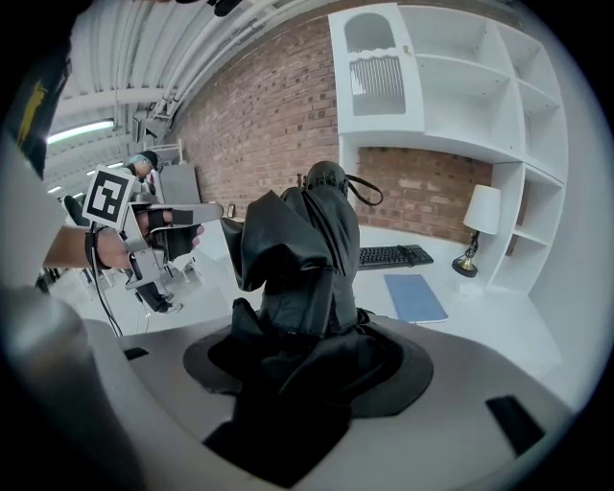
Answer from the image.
- Can you tell me whether the umbrella at pixel (301, 258) or the spot at pixel (436, 202) is closer to the camera?
Options: the spot at pixel (436, 202) | the umbrella at pixel (301, 258)
- the umbrella at pixel (301, 258)
- Which of the spot at pixel (425, 315) or the spot at pixel (226, 308) is the shorter distance from the camera?
Options: the spot at pixel (226, 308) | the spot at pixel (425, 315)
- the spot at pixel (425, 315)
- Can you tell if the spot at pixel (212, 315) is closer to the camera than the spot at pixel (380, 332)?
Options: No | Yes
- No
